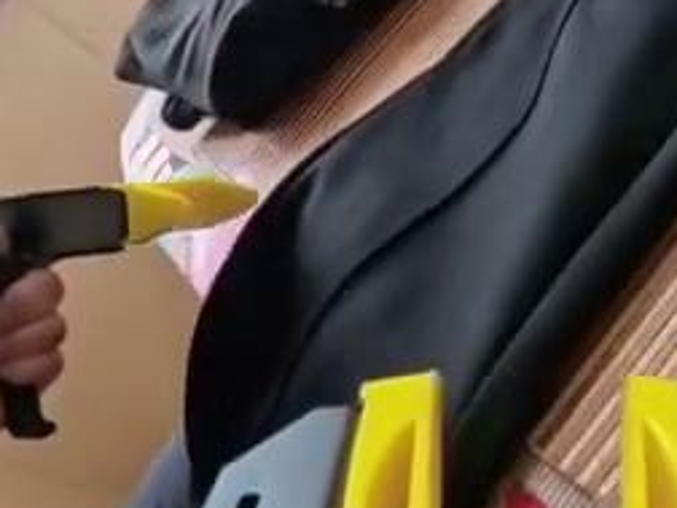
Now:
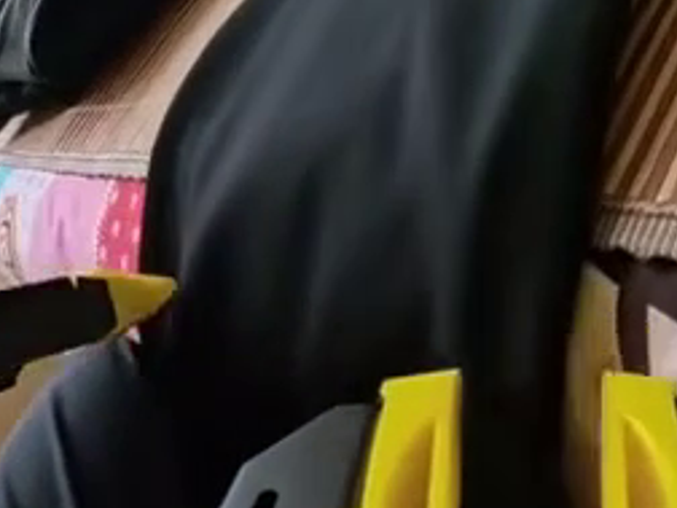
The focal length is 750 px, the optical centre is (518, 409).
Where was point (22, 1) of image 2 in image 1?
[209, 28]
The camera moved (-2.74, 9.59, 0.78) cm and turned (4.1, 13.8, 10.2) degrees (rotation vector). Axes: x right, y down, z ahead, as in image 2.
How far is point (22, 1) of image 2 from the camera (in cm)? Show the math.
Same point in image 1: (209, 28)
Lens distortion: too large to triangulate
Depth ≈ 40.7 cm
